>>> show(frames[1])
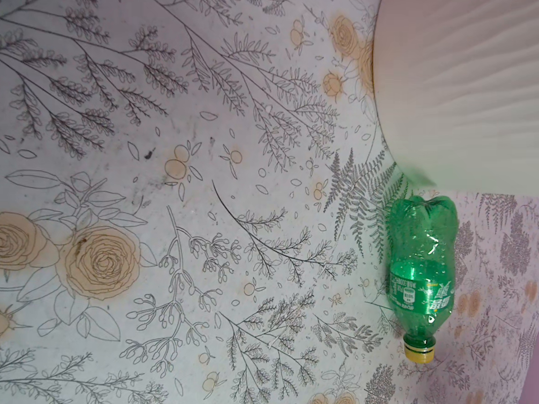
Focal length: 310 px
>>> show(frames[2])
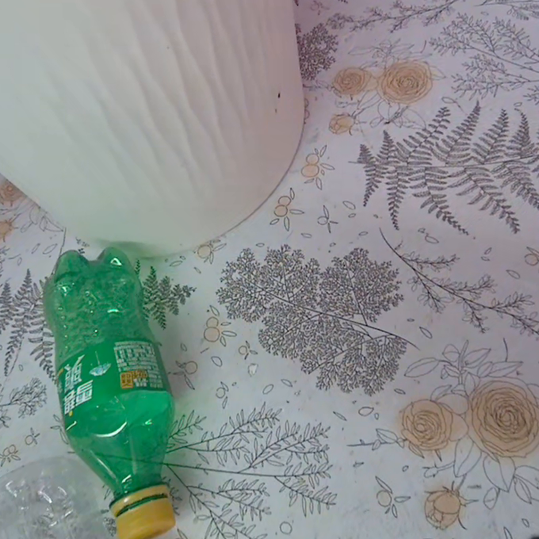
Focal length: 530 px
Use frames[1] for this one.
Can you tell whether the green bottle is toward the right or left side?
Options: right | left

right

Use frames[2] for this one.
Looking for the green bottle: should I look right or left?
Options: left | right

left

